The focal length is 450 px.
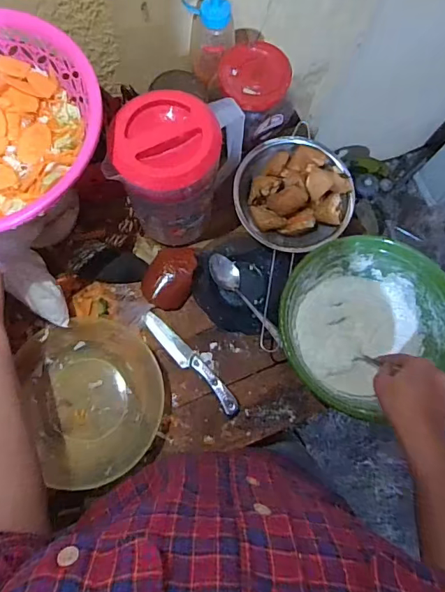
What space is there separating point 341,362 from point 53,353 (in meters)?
0.416

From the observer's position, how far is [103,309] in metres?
0.667

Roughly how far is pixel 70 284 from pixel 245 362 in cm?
29.2

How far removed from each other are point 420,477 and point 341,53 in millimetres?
794

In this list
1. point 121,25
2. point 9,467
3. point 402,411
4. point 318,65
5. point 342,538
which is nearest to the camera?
point 342,538

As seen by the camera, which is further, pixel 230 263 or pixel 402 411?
pixel 230 263

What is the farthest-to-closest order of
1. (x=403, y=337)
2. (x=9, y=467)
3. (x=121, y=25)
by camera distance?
(x=403, y=337)
(x=121, y=25)
(x=9, y=467)

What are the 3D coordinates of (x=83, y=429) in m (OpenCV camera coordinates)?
(-0.192, 0.182, 0.620)

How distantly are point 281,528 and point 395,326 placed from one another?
44.9 cm

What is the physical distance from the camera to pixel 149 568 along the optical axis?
25.9cm

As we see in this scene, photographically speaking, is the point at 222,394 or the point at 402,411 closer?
the point at 402,411

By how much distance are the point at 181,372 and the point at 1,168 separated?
36.5 centimetres

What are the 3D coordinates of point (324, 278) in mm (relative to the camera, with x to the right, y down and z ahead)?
(151, -28, 685)

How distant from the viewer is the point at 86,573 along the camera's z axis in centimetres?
26.5

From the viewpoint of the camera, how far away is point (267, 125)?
688 millimetres

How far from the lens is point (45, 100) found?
0.493 m

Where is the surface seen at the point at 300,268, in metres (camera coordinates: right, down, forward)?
(0.108, -0.039, 0.634)

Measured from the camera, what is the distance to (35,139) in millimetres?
477

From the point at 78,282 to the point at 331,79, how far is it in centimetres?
71.1

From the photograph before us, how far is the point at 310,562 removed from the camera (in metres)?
0.282

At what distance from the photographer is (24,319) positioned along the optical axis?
0.676 metres

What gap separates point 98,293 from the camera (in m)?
0.674

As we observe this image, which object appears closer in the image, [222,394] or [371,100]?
[222,394]
